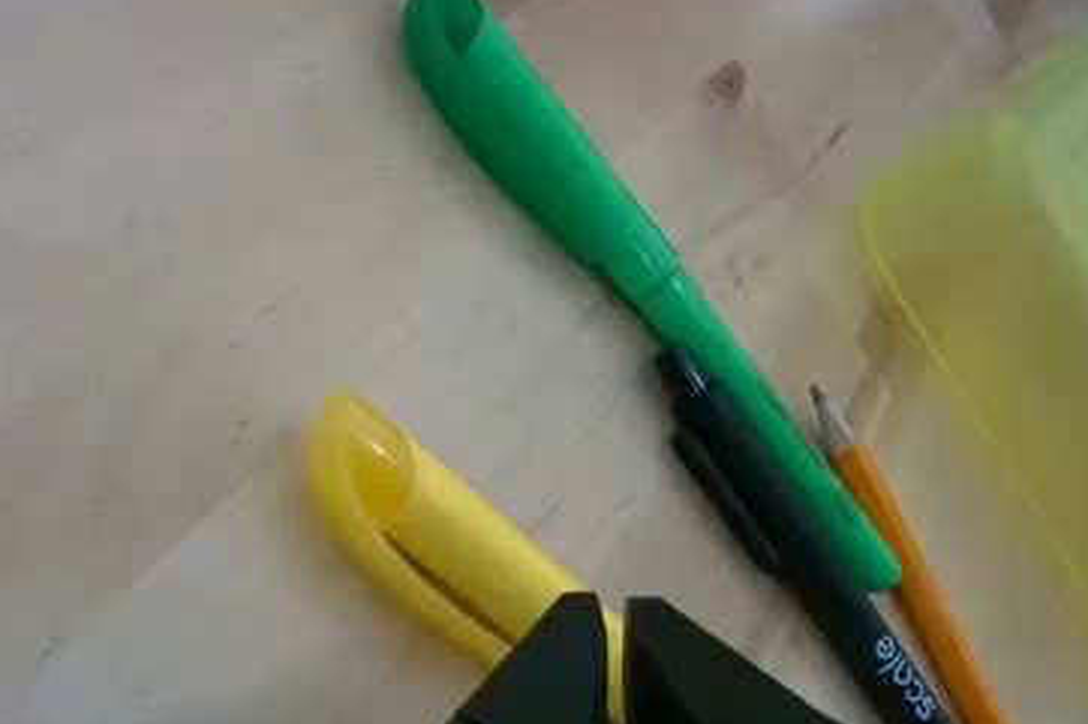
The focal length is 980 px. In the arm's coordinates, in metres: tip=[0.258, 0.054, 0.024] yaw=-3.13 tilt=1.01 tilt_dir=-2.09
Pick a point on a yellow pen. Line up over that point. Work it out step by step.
Yellow pen: at (431, 530)
Spot straight below the gripper: (473, 685)
Error right in the image ≈ -0.014 m
Error up in the image ≈ 0.015 m
Image right, in the arm's axes = (cos(yaw), sin(yaw)) = (cos(-3.13), sin(-3.13)) = (-1.000, -0.012)
Image up, in the arm's axes = (-sin(yaw), cos(yaw)) = (0.012, -1.000)
Move = error right × image right + error up × image up = -0.014 × (-1.000, -0.012) + 0.015 × (0.012, -1.000) = (0.014, -0.015) m
Target = tip + move = (0.258, 0.054) + (0.014, -0.015) = (0.272, 0.039) m
Distance to move = √(0.014² + (-0.015)²) = 0.021 m
Lined up before the move (within 0.02 m)? 0.021 ≥ 0.02, so no
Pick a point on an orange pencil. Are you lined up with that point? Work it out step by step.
Orange pencil: at (939, 638)
Spot straight below the gripper: (473, 685)
Error right in the image ≈ 0.109 m
Error up in the image ≈ 0.025 m
Image right, in the arm's axes = (cos(yaw), sin(yaw)) = (cos(-3.13), sin(-3.13)) = (-1.000, -0.012)
Image up, in the arm's axes = (-sin(yaw), cos(yaw)) = (0.012, -1.000)
Move = error right × image right + error up × image up = 0.109 × (-1.000, -0.012) + 0.025 × (0.012, -1.000) = (-0.109, -0.026) m
Target = tip + move = (0.258, 0.054) + (-0.109, -0.026) = (0.149, 0.028) m
Distance to move = √((-0.109)² + (-0.026)²) = 0.112 m
Lined up (within 0.02 m)? 0.112 ≥ 0.02, so no
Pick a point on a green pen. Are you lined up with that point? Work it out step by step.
Green pen: at (608, 229)
Spot straight below the gripper: (473, 685)
Error right in the image ≈ 0.015 m
Error up in the image ≈ 0.075 m
Image right, in the arm's axes = (cos(yaw), sin(yaw)) = (cos(-3.13), sin(-3.13)) = (-1.000, -0.012)
Image up, in the arm's axes = (-sin(yaw), cos(yaw)) = (0.012, -1.000)
Move = error right × image right + error up × image up = 0.015 × (-1.000, -0.012) + 0.075 × (0.012, -1.000) = (-0.014, -0.075) m
Target = tip + move = (0.258, 0.054) + (-0.014, -0.075) = (0.244, -0.021) m
Distance to move = √((-0.014)² + (-0.075)²) = 0.076 m
Lined up (within 0.02 m)? 0.076 ≥ 0.02, so no
